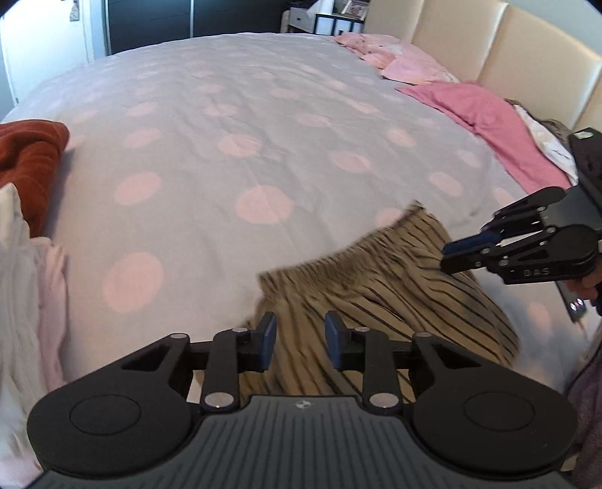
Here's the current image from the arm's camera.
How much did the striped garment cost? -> I can't tell its price from the photo.
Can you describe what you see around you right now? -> I'm looking across a bed with a light grey cover that has pink polka dots, and a brown garment with dark stripes lies in front of my gripper. Folded fabrics are stacked on the left, and pink fabric lies near a cream padded headboard on the right. Another black gripper reaches in from the right, and there is a white door in the background.
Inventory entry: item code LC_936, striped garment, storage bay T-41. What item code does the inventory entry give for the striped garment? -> LC_936.
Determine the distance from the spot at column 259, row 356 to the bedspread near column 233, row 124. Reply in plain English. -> approx 484 millimeters
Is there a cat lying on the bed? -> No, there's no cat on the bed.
